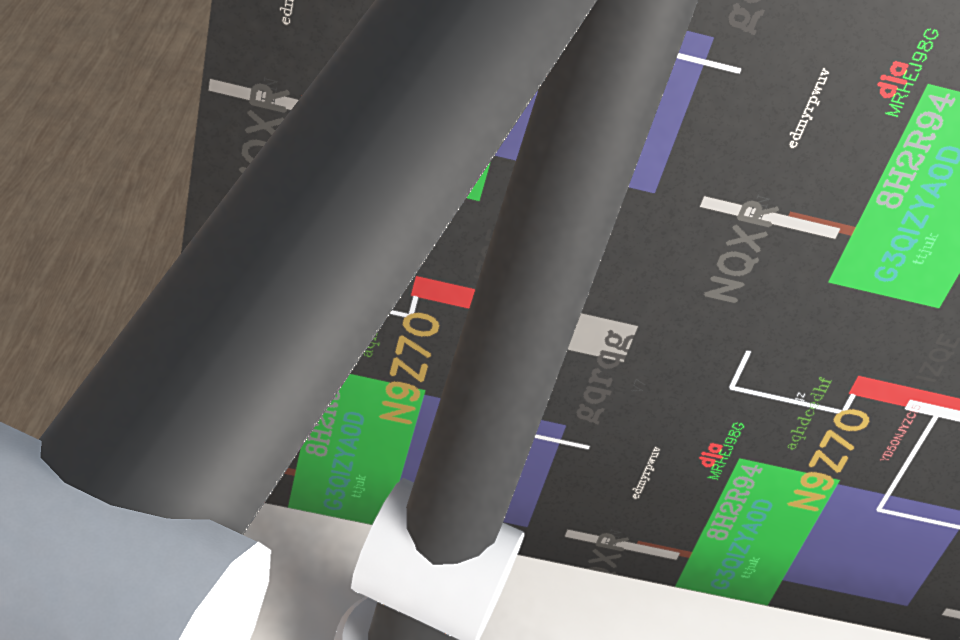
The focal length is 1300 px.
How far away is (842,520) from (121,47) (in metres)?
2.464

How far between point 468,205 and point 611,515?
0.311 m

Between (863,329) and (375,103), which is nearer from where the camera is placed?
(375,103)

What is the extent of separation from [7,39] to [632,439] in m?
2.429

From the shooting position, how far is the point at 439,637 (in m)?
0.759

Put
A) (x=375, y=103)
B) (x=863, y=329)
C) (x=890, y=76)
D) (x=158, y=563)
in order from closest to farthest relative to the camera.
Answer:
(x=158, y=563) → (x=375, y=103) → (x=890, y=76) → (x=863, y=329)

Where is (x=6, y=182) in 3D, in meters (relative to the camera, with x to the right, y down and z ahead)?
(-0.931, -0.270, 2.564)

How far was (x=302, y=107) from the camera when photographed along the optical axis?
355mm

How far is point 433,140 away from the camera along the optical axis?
0.350 metres

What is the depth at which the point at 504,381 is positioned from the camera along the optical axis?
2.136ft

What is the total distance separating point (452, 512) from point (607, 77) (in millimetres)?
259

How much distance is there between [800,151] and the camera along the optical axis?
2.748 ft

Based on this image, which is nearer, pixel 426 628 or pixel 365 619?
pixel 426 628

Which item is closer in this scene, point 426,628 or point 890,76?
point 426,628

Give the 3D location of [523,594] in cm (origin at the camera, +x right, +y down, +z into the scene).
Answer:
(3.0, 19.0, 90.2)

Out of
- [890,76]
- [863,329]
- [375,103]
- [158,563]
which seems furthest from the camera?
[863,329]

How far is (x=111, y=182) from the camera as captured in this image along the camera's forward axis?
2.647m

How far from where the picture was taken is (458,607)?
720 mm

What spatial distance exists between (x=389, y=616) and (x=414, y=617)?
0.027 m

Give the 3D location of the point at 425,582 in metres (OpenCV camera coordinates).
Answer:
(-0.030, 0.145, 0.721)

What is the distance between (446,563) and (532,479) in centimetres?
31.3

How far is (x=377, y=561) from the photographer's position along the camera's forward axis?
725 mm

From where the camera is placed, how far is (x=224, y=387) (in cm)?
31.1
